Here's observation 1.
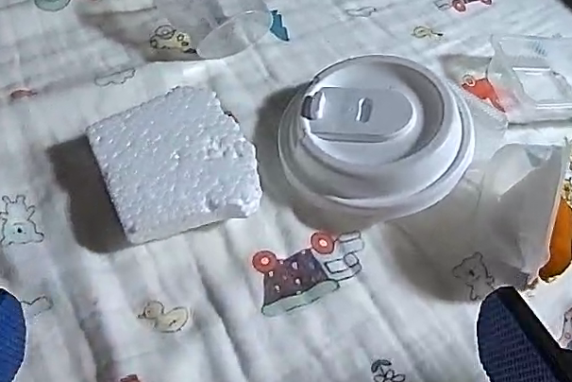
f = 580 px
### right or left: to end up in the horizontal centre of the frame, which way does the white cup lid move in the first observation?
left

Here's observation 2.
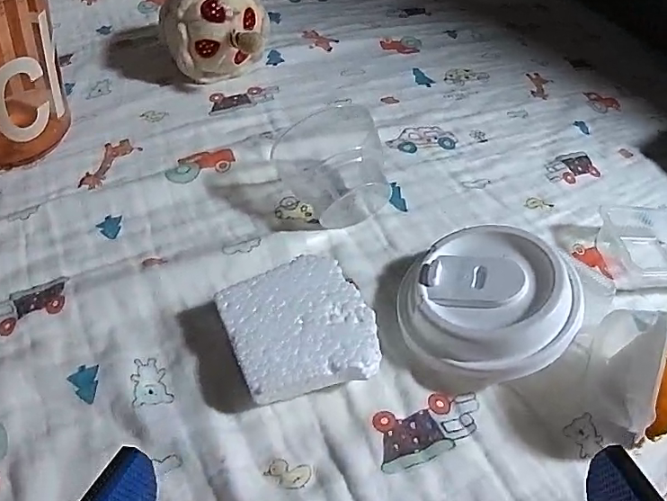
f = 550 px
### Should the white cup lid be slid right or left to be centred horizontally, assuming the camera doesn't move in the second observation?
left

